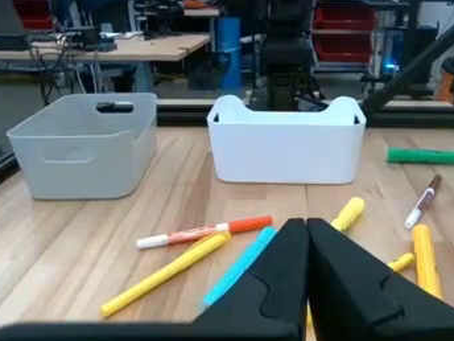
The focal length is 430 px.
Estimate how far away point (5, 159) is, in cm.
58.3
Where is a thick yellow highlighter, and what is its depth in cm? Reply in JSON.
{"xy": [422, 246], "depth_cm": 39.1}
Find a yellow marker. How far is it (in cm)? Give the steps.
Pixel: (211, 242)
Opposite edges: (102, 313), (226, 232)
Apparent span = √((226 - 102)² + (313 - 232)²) = 148 px
Real span ≈ 13.4 cm
Distance from the camera = focal length × real span / apparent span = 430 × 13.4 / 148 = 38.9 cm
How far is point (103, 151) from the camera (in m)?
0.479
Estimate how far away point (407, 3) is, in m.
4.068
